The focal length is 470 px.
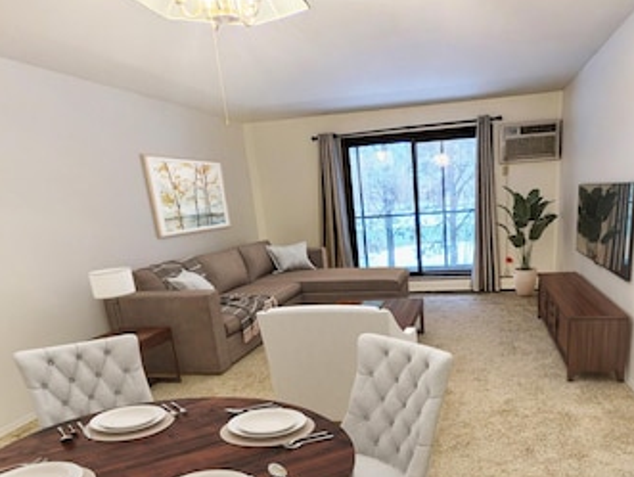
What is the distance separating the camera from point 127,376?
2167mm

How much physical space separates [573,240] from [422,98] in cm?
244

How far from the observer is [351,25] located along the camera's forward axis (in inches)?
128

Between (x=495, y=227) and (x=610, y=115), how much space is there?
2496 millimetres

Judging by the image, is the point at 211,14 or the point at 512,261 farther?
the point at 512,261

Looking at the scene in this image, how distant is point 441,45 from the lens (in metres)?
3.67

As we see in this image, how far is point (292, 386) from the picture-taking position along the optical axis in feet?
9.19

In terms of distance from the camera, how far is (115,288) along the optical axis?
377 cm

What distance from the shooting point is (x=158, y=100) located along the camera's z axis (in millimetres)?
5372

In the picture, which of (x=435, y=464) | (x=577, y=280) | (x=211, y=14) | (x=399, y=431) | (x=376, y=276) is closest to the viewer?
(x=399, y=431)

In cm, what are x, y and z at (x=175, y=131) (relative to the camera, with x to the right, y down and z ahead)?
(-142, -106, 563)

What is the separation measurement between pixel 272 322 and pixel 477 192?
4.24m

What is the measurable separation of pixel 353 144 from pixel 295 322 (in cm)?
461

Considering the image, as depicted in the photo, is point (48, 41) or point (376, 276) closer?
point (48, 41)

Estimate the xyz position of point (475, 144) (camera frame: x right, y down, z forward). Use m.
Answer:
(2.15, -1.19, 6.21)

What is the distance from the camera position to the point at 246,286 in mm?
5563

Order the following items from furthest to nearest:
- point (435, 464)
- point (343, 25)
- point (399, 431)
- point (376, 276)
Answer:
point (376, 276) → point (343, 25) → point (435, 464) → point (399, 431)

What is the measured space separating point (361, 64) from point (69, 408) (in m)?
3.29

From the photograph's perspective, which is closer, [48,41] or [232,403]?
[232,403]

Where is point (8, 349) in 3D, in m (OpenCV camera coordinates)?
(-2.05, 0.81, 3.53)

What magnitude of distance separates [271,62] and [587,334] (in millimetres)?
3140

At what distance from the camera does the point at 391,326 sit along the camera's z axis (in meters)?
2.51

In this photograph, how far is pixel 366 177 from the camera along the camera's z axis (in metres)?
6.94
